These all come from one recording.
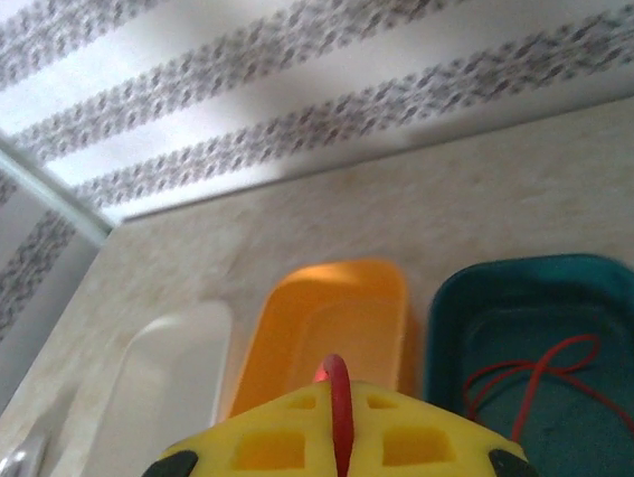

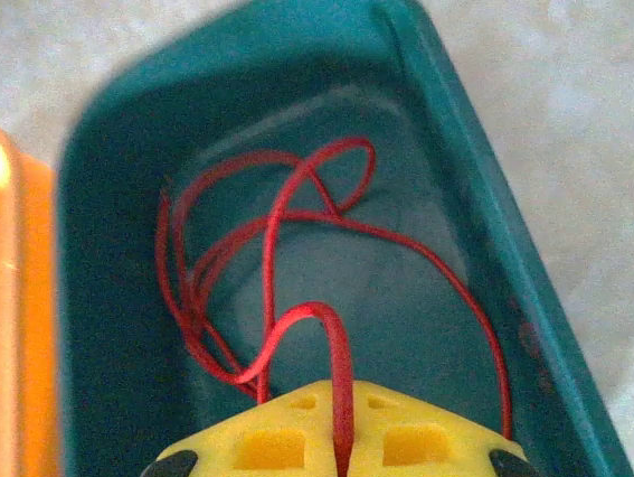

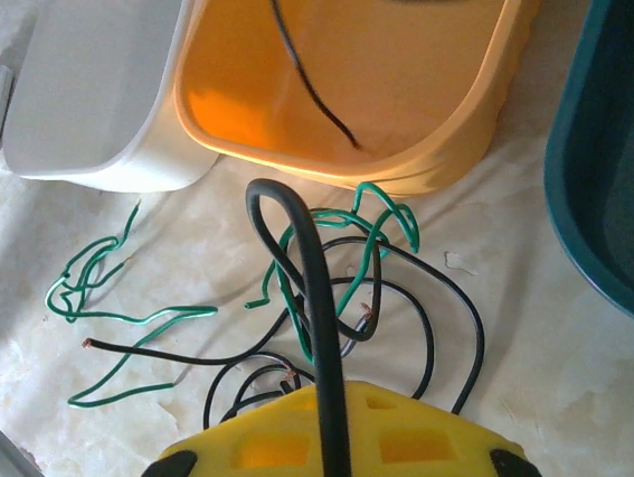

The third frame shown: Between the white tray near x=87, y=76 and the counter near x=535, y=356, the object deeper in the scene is the white tray.
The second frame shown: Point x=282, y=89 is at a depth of 21 cm.
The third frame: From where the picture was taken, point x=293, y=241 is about 25 cm away.
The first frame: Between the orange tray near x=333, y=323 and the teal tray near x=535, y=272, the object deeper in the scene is the orange tray.
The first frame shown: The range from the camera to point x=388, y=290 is 46 cm.
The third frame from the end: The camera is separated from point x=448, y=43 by 51 cm.
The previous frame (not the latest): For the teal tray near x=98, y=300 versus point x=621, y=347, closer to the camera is point x=621, y=347.
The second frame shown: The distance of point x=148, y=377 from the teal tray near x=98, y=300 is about 4 cm.
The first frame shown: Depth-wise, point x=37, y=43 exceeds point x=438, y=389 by 28 cm.
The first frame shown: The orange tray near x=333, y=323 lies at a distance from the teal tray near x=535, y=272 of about 22 cm.
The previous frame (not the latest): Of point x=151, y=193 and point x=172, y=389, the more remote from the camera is point x=151, y=193.
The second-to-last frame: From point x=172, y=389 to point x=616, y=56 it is 24 cm.
